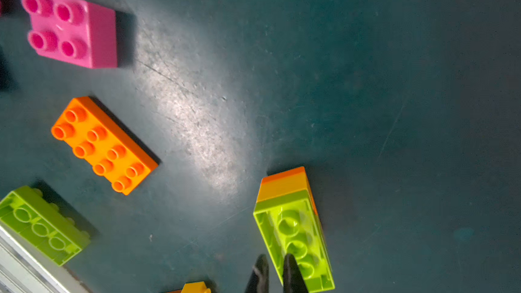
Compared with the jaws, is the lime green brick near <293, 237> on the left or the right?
Right.
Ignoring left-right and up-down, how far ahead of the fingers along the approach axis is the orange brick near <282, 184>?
1.9 in.
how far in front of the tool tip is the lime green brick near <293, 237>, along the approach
0.9 in.
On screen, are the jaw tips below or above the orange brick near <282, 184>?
Below.
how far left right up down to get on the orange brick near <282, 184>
0.2 in to the right; 0.4 in up.
